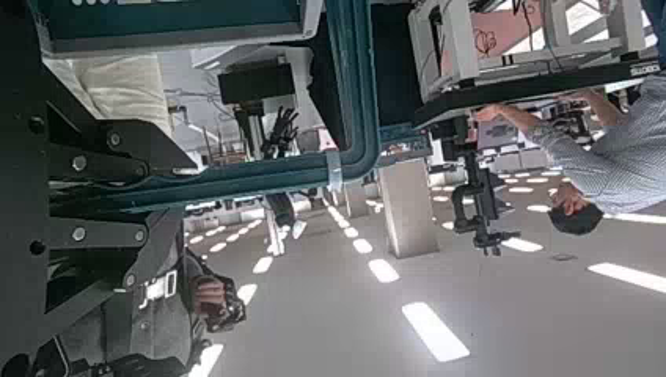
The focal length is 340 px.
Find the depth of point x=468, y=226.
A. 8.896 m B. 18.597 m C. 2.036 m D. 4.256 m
C
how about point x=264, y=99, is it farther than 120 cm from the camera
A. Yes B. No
A
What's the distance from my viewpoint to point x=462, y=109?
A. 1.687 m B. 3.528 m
A
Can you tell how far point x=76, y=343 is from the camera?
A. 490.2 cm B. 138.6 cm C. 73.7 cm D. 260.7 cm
C
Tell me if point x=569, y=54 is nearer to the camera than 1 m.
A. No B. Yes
A
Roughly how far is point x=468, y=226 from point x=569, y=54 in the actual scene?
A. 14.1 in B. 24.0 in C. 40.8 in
C
